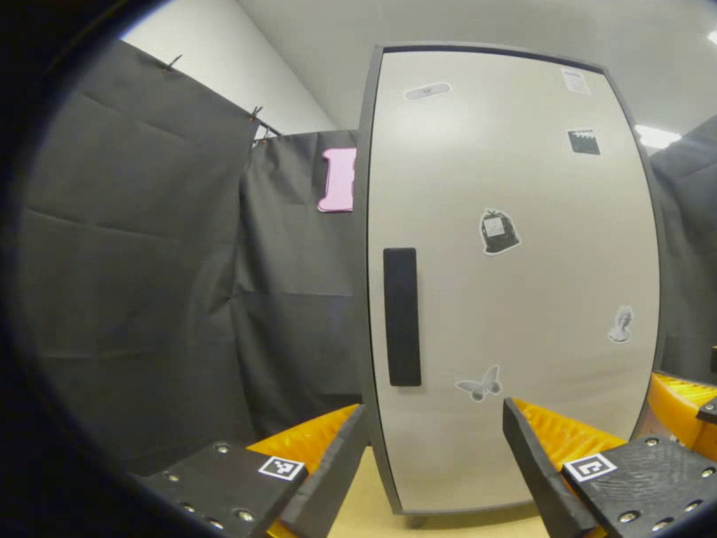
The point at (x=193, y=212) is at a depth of 100.3 cm.
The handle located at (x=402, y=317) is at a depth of 27.9 cm.
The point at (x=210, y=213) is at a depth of 108.5 cm.
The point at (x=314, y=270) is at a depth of 117.9 cm.
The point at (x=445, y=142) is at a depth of 28.3 cm.
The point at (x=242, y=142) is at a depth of 125.5 cm.
